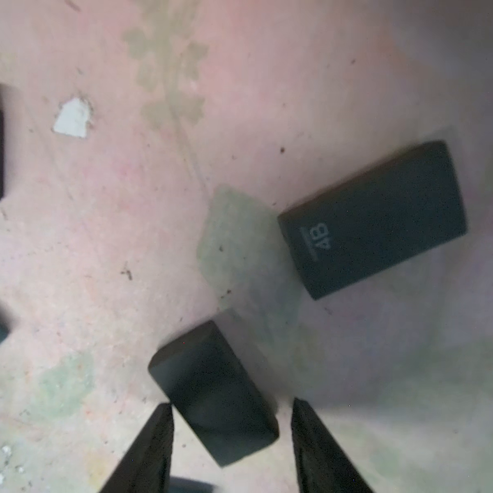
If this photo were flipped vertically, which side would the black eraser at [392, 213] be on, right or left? right
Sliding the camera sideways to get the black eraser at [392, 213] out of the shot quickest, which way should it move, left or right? left
